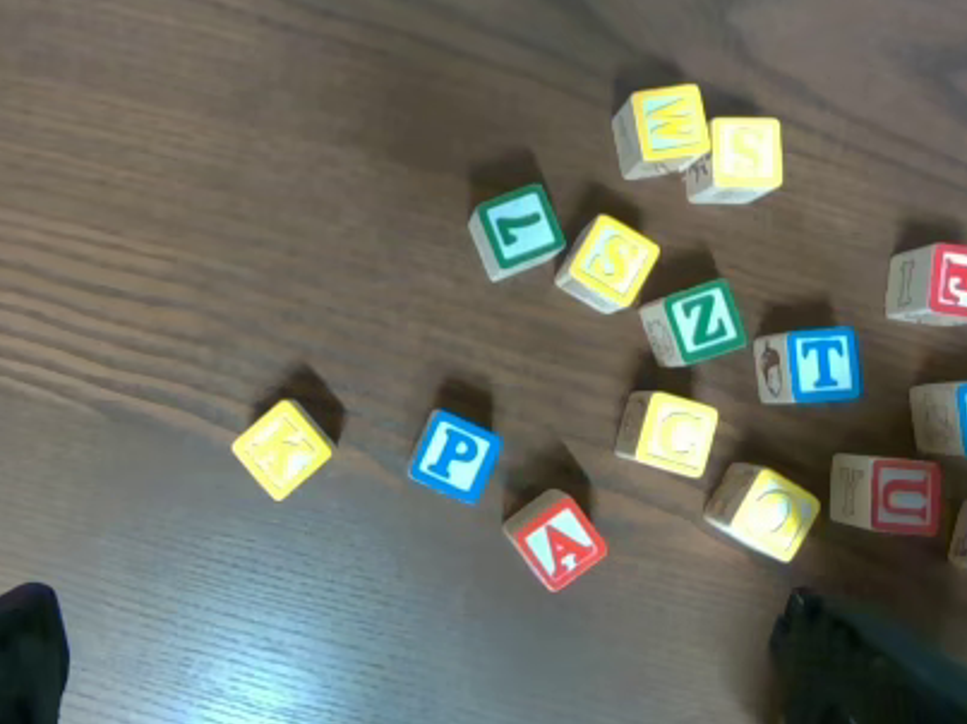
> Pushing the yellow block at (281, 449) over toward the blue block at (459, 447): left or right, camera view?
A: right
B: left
A: right
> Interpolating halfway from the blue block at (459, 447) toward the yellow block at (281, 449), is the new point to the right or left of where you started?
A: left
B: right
A: left
